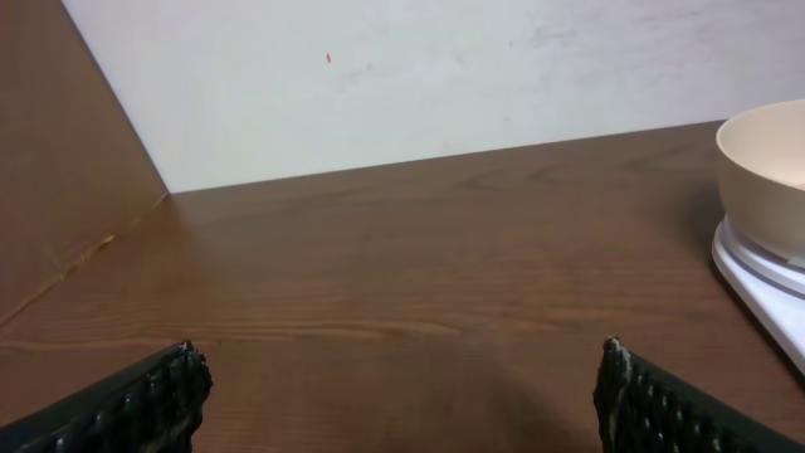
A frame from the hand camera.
Relative to the jaws, the side-to-side position of the bowl at (761,137) is two hundred eighty-one millimetres to the right.
Aligning the TCP with the scale at (764,278) requires a shift to the right.
Judging by eye, the bowl at (761,137) is three hundred eighteen millimetres from the camera.
The axial distance from the jaws to the scale at (764,278) is one hundred forty-eight millimetres.
